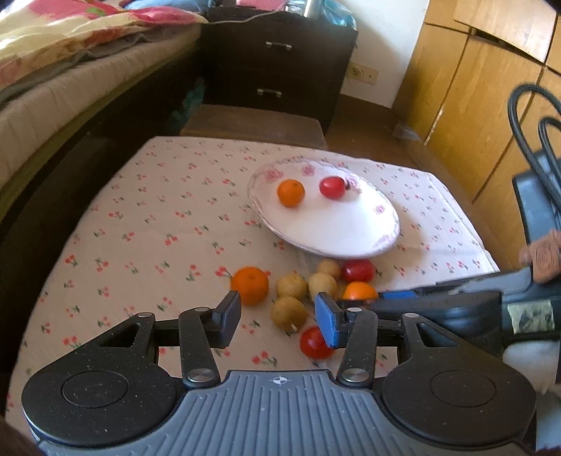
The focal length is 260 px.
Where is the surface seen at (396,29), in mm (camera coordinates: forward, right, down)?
(949, 616, -1096)

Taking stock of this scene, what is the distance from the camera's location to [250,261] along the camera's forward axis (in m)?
0.257

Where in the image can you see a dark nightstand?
[277,63]

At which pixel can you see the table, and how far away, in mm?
(140, 218), 264 mm

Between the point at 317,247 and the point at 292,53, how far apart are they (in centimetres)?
85.9

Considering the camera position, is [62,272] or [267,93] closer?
[62,272]

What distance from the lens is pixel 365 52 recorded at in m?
1.091

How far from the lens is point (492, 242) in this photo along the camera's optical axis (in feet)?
2.156

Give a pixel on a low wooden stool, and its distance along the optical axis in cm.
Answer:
[252,123], 48.8 cm

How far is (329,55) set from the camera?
80.0cm

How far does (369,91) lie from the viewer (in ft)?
4.127

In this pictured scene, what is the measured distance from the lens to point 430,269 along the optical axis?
11.62 inches

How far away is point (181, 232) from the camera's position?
263 millimetres

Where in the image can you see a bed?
[70,88]

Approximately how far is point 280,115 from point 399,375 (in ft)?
1.891

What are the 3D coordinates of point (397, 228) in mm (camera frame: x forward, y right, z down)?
(282, 136, -11)

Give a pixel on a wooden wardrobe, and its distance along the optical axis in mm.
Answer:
(473, 105), 696 mm

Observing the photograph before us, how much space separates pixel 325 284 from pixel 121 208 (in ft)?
0.791

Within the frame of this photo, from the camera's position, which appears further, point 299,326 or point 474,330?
point 299,326

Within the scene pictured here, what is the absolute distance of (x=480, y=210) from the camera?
717mm

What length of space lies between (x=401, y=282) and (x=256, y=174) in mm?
213

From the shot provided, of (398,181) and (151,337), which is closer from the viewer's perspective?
(151,337)

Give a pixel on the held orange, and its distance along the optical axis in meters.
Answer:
(359, 291), 0.220 meters
